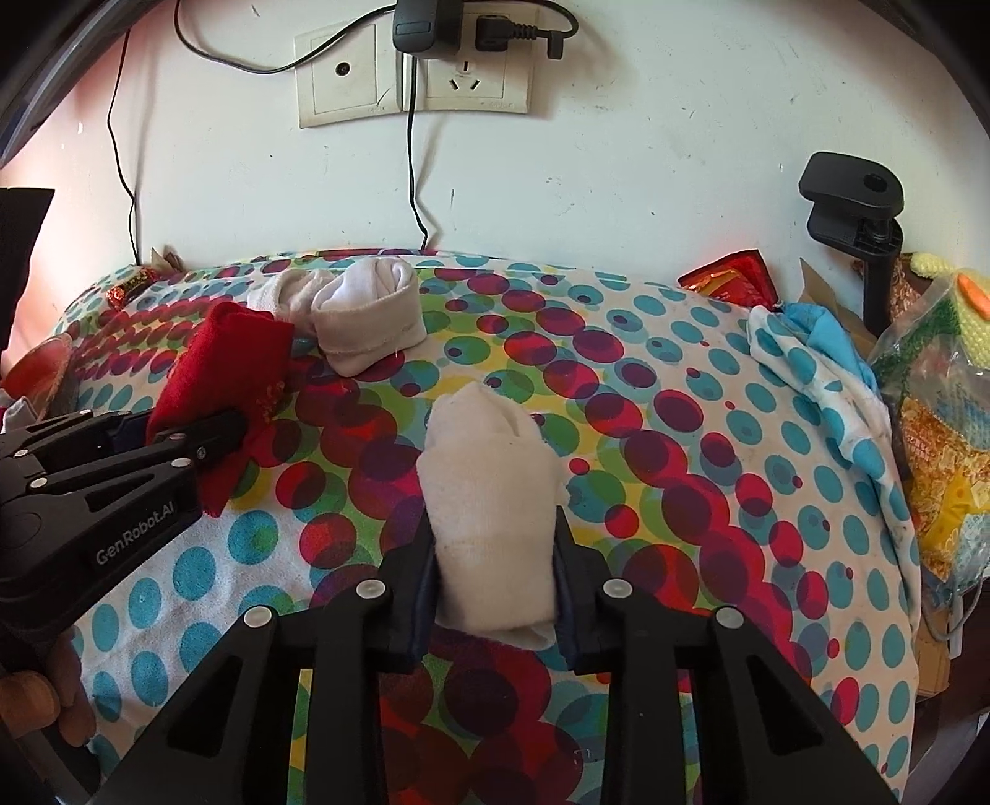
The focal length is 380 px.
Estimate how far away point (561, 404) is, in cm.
17.7
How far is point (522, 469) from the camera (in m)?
0.09
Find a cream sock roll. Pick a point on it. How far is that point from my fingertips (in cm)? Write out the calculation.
Where the fingertips would meet: pixel (496, 525), depth ≈ 12.9 cm
Cream sock roll: pixel (488, 514), depth ≈ 8.7 cm
Ahead = object depth - fingertip depth = 8.7 - 12.9 = -4.2 cm
Right of the fingertips ≈ -0.2 cm
Down from the fingertips ≈ -1.5 cm
Straight-line distance = sqrt(ahead^2 + right^2 + down^2) = sqrt((-4.2)^2 + (-0.2)^2 + (-1.5)^2) = 4.5 cm
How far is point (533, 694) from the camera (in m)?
0.10
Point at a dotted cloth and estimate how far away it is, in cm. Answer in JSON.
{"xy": [711, 433], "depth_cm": 16.8}
